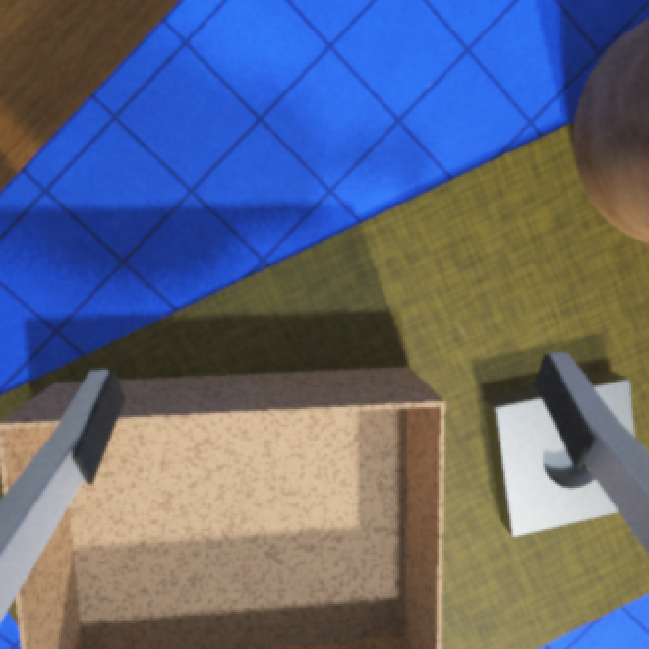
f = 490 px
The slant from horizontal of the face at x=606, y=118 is 86°.
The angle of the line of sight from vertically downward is 12°.
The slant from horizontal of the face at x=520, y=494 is 0°.
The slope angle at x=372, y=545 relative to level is 0°.
